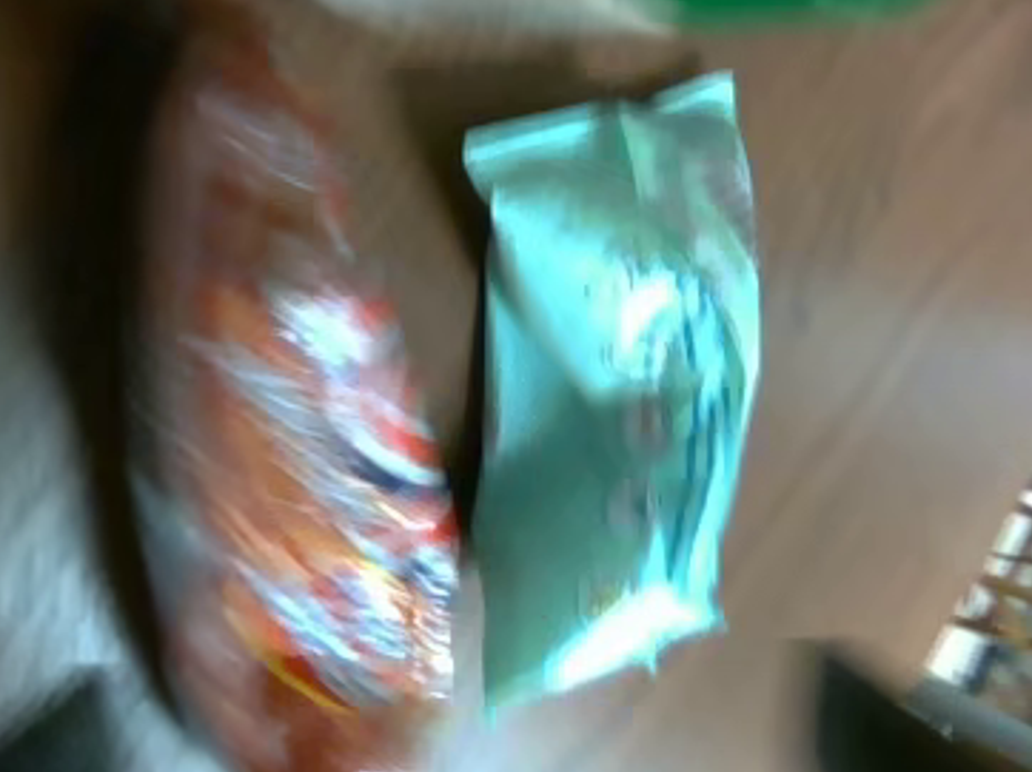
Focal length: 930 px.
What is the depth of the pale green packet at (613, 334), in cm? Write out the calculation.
Physical span ≈ 10.9 cm
Edge pixels: (610, 102), (619, 669)
Apparent span = √((619 - 610)² + (669 - 102)²) = 567 px
Depth = focal length × physical span / apparent span = 930 × 10.9 / 567 = 17.9 cm
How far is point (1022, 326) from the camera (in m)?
0.38
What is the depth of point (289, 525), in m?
0.13
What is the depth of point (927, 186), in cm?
29.1
